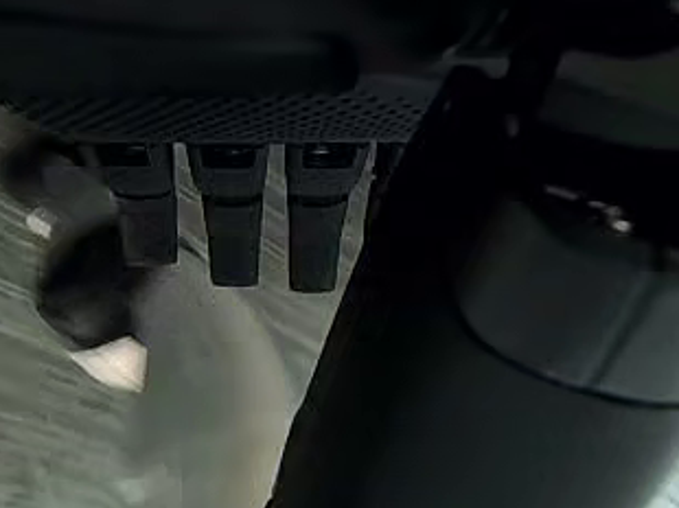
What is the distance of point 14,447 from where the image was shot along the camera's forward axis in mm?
856

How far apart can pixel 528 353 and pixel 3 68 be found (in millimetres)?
54

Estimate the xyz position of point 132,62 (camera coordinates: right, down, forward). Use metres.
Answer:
(-0.019, -0.018, 0.061)

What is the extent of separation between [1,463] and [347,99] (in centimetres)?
94.8

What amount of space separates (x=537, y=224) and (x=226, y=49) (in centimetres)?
3.1

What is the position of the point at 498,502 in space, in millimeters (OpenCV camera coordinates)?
(14, 22, 58)

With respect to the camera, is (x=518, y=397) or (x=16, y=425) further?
(x=16, y=425)

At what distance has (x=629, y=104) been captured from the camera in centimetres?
5.3

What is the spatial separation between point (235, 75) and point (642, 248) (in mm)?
39

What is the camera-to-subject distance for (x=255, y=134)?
0.10m

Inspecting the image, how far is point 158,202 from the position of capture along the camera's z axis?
15.0 cm

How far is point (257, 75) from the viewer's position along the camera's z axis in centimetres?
6.4

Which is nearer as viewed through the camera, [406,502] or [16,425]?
[406,502]

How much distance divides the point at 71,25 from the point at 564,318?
4.7cm

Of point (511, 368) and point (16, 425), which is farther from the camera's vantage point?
point (16, 425)

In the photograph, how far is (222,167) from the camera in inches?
5.41

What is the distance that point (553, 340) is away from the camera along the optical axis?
0.167 feet

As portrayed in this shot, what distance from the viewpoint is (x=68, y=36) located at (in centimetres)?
5.7

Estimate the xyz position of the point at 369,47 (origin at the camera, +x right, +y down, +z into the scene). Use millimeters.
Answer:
(3, -18, 60)

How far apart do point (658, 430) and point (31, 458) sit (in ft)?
3.21

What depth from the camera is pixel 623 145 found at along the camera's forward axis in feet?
0.17
